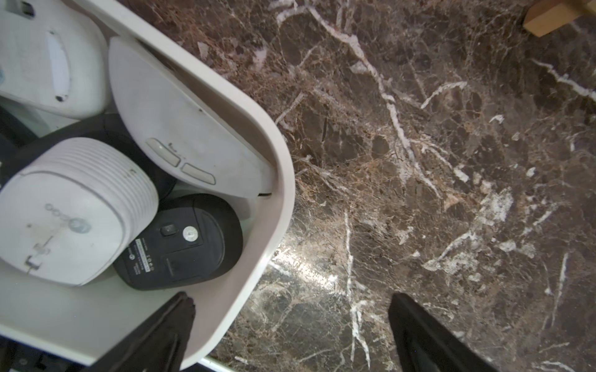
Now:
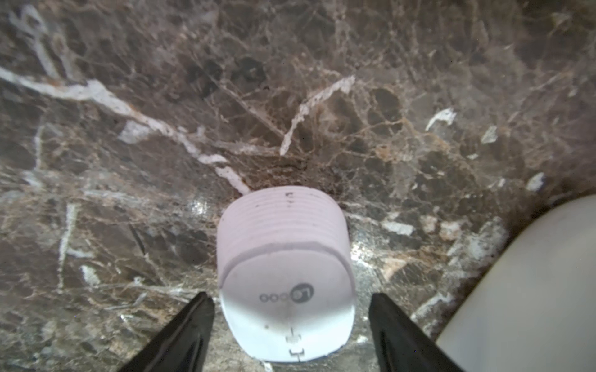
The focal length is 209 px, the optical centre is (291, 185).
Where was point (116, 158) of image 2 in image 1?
[342, 77]
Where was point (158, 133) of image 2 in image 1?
[369, 73]
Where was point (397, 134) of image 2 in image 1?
[476, 119]
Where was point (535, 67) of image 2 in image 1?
[540, 109]
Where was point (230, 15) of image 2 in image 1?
[427, 34]
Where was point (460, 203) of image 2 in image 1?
[494, 171]
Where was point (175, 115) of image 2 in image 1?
[382, 68]
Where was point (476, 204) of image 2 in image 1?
[501, 175]
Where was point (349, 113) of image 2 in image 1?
[459, 99]
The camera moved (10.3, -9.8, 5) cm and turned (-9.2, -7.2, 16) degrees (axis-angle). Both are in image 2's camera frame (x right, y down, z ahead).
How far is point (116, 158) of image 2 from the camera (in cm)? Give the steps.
In image 1: (342, 77)
Lens distortion: small, but non-square pixels can throw off triangulation
Estimated depth ~ 8.6 cm
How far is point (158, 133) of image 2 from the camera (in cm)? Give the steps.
In image 1: (369, 73)
Lens distortion: small, but non-square pixels can throw off triangulation
Estimated depth ~ 8.4 cm
